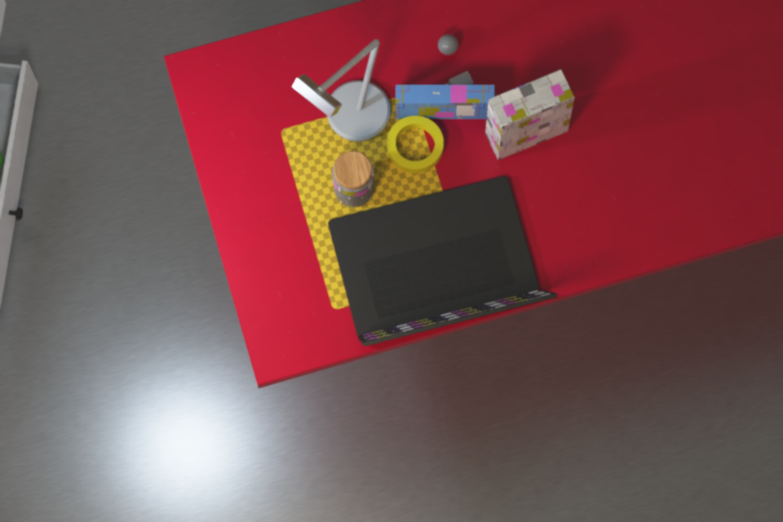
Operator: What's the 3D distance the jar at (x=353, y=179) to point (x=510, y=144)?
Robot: 0.31 meters
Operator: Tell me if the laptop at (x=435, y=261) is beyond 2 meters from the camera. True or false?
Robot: true
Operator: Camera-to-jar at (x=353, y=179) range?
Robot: 4.07 meters
